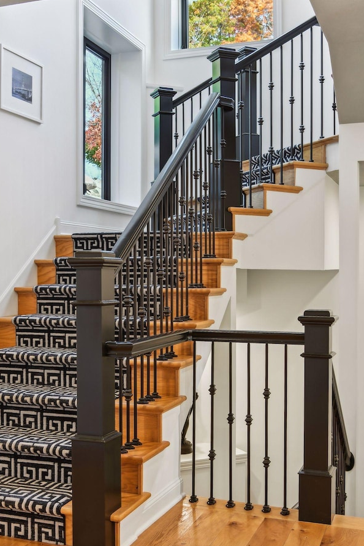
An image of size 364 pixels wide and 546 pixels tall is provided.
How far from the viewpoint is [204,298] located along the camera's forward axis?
347 centimetres

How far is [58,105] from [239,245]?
6.06 feet

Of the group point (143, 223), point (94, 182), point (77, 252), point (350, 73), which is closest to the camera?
point (77, 252)

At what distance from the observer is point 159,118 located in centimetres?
483

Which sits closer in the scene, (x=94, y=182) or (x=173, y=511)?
(x=173, y=511)

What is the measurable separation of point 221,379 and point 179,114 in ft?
10.9

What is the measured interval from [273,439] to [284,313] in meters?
1.18

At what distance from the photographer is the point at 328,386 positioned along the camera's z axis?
2562mm

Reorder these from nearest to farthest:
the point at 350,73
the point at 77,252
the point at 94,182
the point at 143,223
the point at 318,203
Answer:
the point at 77,252 < the point at 143,223 < the point at 350,73 < the point at 318,203 < the point at 94,182

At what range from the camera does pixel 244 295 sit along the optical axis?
550 centimetres

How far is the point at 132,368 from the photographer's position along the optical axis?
3.12 meters

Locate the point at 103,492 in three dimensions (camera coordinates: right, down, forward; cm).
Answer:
(-30, 83, 224)

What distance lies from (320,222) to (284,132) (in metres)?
2.00

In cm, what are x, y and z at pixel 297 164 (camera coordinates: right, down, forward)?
(84, -79, 434)

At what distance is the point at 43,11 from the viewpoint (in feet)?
14.7

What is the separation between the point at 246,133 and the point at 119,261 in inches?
146

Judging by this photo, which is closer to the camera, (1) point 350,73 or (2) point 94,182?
(1) point 350,73

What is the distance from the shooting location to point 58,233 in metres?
4.57

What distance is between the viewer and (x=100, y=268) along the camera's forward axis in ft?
7.35

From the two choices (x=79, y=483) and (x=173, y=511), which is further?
(x=173, y=511)

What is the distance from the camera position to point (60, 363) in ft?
10.6

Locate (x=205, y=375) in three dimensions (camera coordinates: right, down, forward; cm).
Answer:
(20, 89, 517)

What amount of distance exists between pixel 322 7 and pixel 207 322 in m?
1.71
